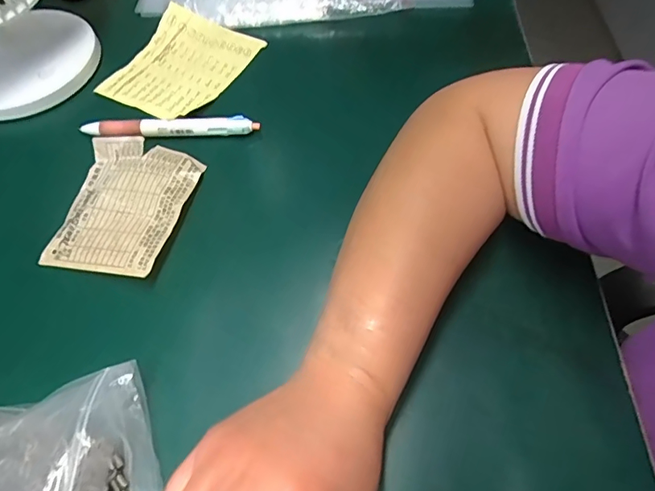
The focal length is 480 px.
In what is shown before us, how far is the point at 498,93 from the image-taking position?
271 mm

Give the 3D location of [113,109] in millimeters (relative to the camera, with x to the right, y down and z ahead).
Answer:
(-188, -119, 418)

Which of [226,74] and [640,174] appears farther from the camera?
[226,74]

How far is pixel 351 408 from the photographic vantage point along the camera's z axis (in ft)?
0.70

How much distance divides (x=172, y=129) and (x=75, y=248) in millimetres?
120

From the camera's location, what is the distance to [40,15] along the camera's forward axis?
0.47 m

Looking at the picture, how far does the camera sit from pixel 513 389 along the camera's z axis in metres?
0.27

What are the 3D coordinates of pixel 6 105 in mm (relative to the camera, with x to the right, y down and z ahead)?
(-276, -121, 409)

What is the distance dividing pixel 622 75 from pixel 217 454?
0.871 feet

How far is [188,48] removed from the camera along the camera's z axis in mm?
453

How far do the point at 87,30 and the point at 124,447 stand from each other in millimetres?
393

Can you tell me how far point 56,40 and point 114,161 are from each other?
0.18 m

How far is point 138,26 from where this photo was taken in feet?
1.56

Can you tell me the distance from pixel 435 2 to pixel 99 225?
356 millimetres

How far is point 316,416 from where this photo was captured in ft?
0.66

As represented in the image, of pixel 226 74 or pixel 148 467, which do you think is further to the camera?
pixel 226 74

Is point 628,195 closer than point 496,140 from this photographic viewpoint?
Yes

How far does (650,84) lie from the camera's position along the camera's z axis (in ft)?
0.75

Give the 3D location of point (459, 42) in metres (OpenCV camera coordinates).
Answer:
(0.125, -0.192, 0.449)

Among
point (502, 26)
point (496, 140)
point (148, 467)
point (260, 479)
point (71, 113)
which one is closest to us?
point (260, 479)

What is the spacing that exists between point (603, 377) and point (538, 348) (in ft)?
0.12

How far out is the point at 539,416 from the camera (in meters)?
0.26

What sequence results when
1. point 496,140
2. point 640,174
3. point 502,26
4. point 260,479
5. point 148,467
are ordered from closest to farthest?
point 260,479 → point 640,174 → point 148,467 → point 496,140 → point 502,26
